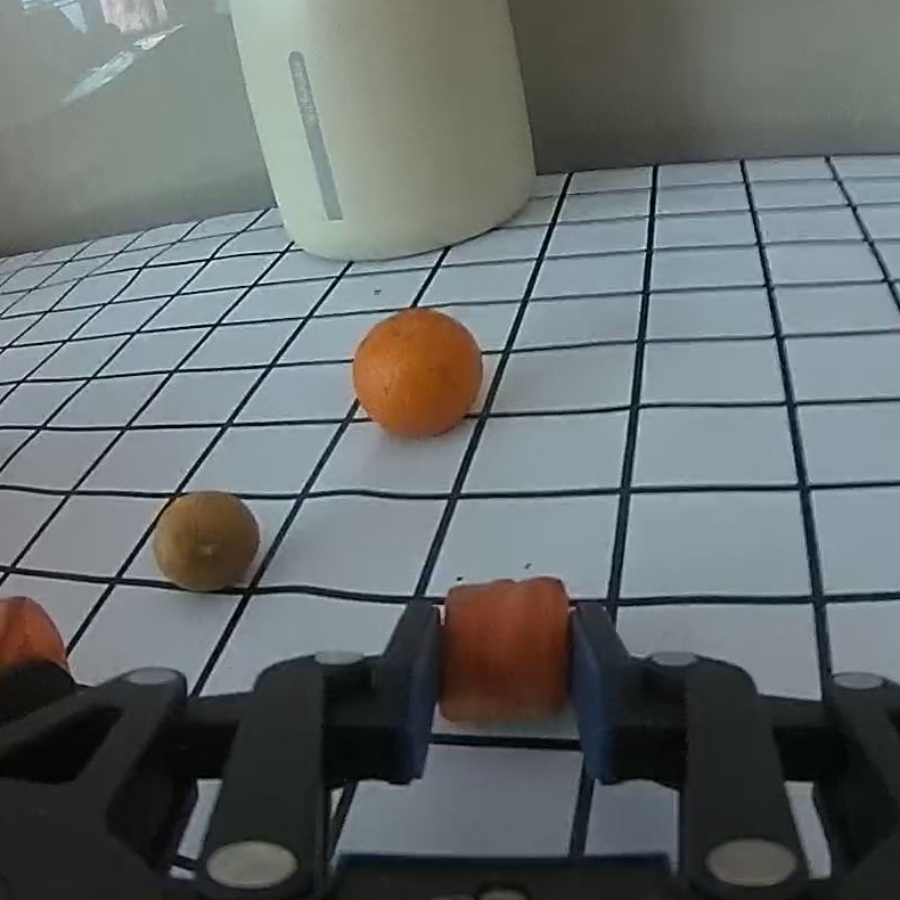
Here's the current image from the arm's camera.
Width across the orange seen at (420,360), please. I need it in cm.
3.8

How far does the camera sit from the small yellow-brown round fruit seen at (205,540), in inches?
7.9

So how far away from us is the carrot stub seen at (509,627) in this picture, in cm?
13.1

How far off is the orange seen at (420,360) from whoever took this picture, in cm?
24.5

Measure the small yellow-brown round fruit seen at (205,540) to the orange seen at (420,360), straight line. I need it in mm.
81

